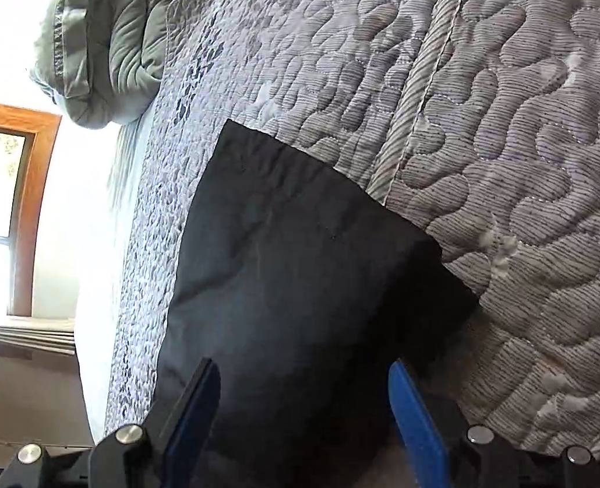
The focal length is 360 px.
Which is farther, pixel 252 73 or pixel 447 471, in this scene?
pixel 252 73

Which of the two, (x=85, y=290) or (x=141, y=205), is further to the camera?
(x=85, y=290)

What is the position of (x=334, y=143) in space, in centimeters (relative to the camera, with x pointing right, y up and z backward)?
(2.0, 6.1, -20.8)

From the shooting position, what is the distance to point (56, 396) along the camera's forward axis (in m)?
2.111

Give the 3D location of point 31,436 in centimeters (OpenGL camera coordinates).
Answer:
(-228.7, -154.7, -202.9)

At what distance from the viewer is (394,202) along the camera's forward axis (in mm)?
172

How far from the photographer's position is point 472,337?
13.0 centimetres

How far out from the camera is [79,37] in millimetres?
658

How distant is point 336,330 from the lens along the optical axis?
0.464ft

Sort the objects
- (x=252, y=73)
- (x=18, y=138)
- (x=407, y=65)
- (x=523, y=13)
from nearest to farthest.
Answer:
1. (x=523, y=13)
2. (x=407, y=65)
3. (x=252, y=73)
4. (x=18, y=138)

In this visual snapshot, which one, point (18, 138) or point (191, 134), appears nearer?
point (191, 134)

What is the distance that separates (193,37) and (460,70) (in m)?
0.574

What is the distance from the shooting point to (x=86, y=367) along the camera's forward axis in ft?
3.959

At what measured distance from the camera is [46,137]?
1607 millimetres

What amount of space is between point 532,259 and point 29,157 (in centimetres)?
231.4

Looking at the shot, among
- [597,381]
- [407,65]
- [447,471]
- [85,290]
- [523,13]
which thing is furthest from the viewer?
[85,290]

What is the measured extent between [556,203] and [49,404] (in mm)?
3136

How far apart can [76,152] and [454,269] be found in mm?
2174

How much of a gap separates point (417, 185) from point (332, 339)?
0.082 metres

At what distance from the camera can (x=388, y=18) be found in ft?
0.615

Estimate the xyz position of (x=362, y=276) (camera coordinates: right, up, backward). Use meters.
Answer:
(0.024, -0.012, -0.137)

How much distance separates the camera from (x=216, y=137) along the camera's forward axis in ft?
1.158

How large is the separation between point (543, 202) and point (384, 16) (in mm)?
155
